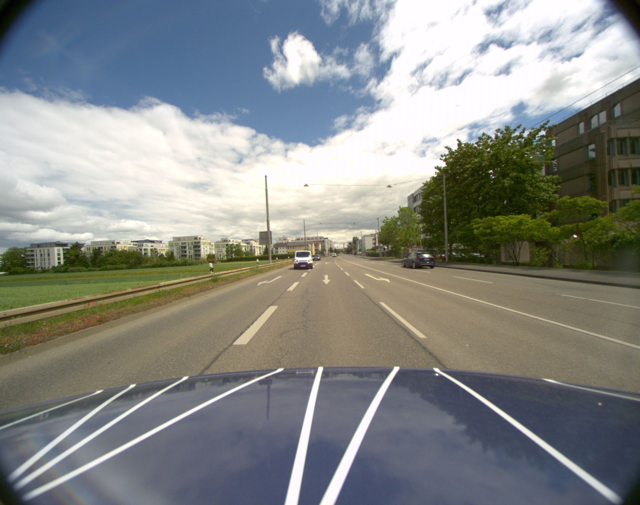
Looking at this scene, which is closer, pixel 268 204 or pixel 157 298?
pixel 157 298

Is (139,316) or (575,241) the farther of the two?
(575,241)

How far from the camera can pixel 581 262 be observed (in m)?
15.5

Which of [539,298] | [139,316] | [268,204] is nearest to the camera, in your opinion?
[139,316]

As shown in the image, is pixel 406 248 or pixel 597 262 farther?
pixel 406 248

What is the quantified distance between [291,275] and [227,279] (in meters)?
6.16

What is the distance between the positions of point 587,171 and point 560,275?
69.4ft

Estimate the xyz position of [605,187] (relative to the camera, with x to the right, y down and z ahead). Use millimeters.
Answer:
(27690, -6554, 21902)

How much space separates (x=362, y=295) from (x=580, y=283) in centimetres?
969

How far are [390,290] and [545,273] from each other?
10258 mm

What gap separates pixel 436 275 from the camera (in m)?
15.4

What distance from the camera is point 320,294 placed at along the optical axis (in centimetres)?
929

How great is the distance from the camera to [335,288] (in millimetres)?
10838

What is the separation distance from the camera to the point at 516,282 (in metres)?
11.0

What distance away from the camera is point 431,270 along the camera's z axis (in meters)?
18.9

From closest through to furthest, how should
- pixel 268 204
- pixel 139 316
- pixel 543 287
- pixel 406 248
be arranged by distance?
1. pixel 139 316
2. pixel 543 287
3. pixel 268 204
4. pixel 406 248

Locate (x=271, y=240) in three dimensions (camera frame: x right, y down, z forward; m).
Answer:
(-5.48, -1.64, 24.99)

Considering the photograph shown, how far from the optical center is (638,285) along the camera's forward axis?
8.43m

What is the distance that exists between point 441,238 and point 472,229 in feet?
22.9

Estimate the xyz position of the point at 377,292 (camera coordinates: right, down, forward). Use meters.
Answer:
(2.35, 1.56, 9.33)

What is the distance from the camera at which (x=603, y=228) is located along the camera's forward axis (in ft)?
41.0

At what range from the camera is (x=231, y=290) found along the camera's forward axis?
10.9m

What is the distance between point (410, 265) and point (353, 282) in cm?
1084
